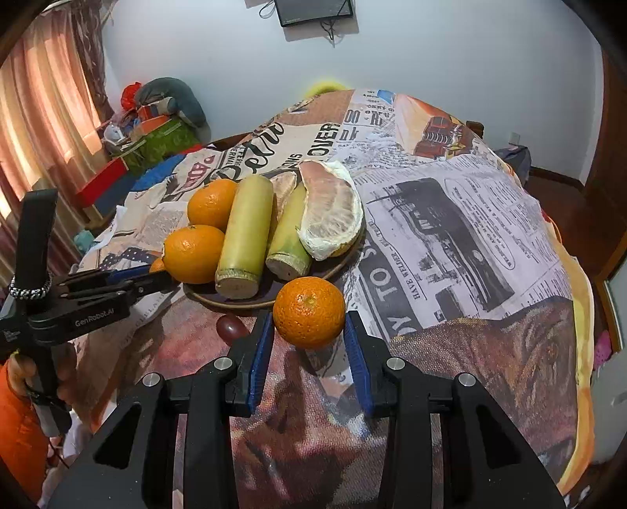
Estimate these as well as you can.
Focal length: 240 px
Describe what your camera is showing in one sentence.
A black gripper with blue-lined jaws reaches toward an orange beside a plate of fruit and pale green stalk pieces on a newspaper-print cloth, with another black device held by a person in orange at the left.
Tell me if point 197,106 is farther away than the peeled pomelo wedge @ 333,212. Answer yes or no.
Yes.
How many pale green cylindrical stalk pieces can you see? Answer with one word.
Two
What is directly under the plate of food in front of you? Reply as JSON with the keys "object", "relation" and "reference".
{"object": "newspaper-print cloth", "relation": "under", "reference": "plate"}
